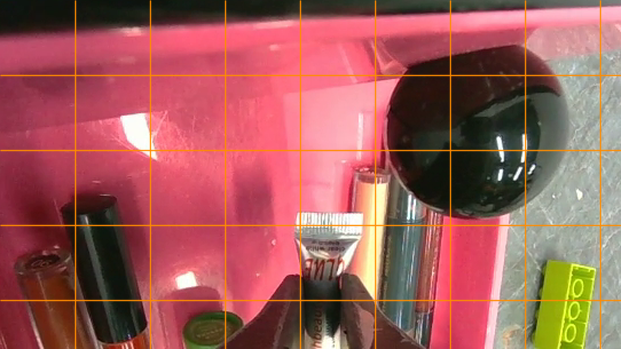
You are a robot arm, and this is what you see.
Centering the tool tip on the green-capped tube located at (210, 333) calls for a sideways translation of 0.03 m left.
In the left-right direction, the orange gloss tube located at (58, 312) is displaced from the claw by 0.07 m left.
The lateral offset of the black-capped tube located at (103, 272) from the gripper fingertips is 0.06 m left.
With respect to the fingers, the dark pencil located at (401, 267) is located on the right.
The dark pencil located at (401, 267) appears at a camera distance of 0.19 m.
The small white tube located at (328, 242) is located 0.03 m from the end effector's fingertips.
